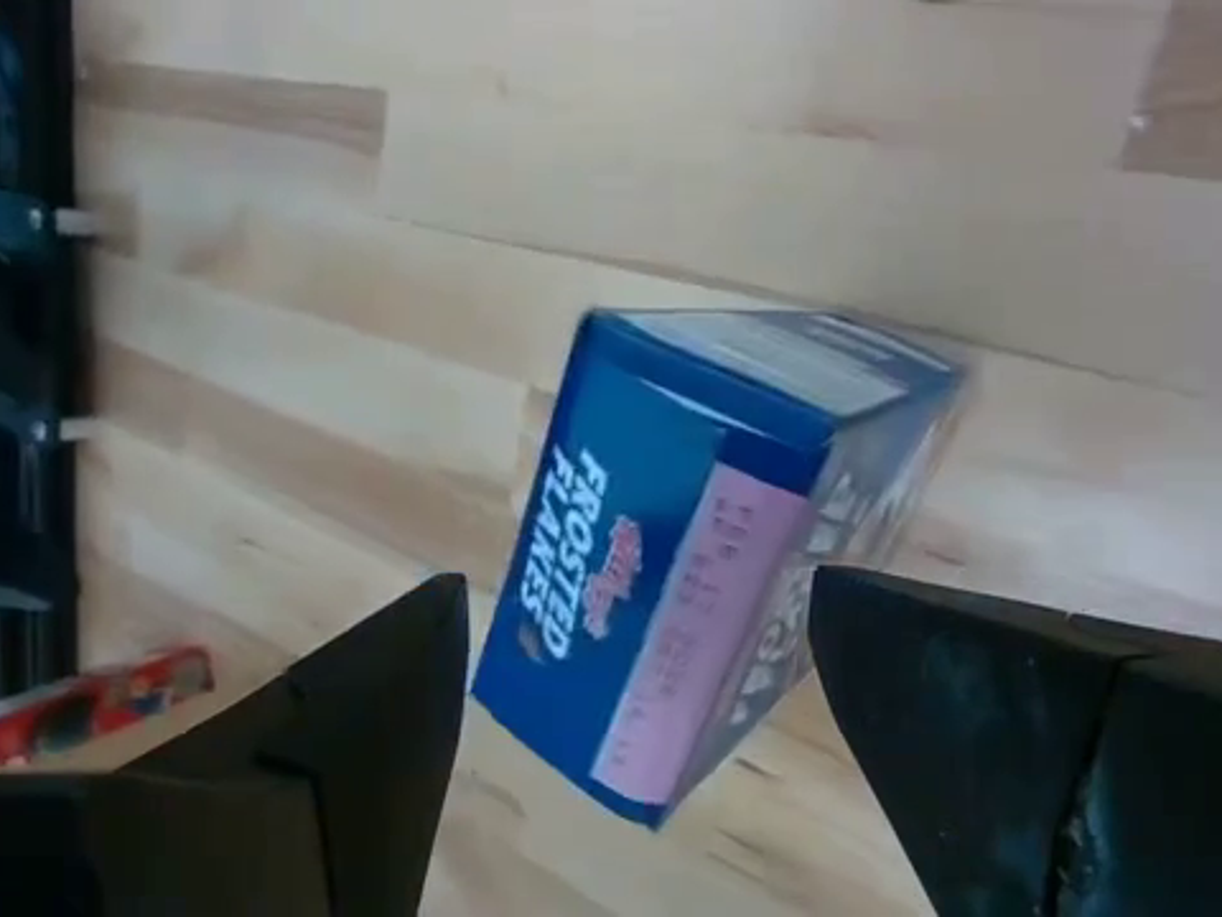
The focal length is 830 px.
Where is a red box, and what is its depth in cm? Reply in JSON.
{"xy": [80, 709], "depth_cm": 37.3}
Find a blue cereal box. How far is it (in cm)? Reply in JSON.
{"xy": [747, 429], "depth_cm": 11.6}
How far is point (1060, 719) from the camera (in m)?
0.06
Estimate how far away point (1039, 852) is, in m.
0.06
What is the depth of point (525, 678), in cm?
14.1
